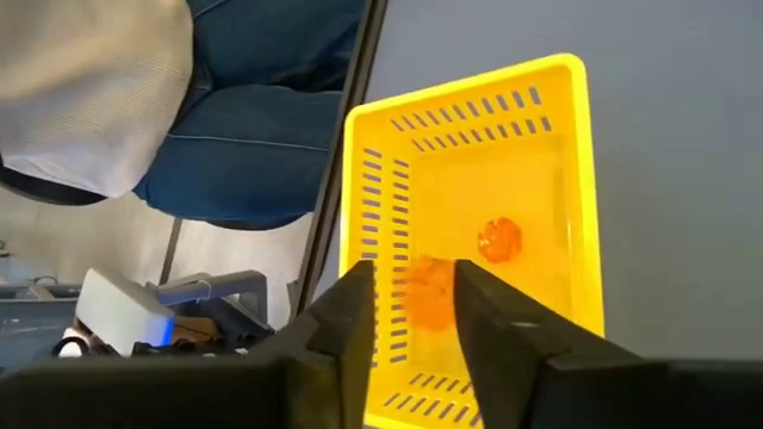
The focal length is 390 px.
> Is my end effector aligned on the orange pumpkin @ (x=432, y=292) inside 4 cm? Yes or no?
no
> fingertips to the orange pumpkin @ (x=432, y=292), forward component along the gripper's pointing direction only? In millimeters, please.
93
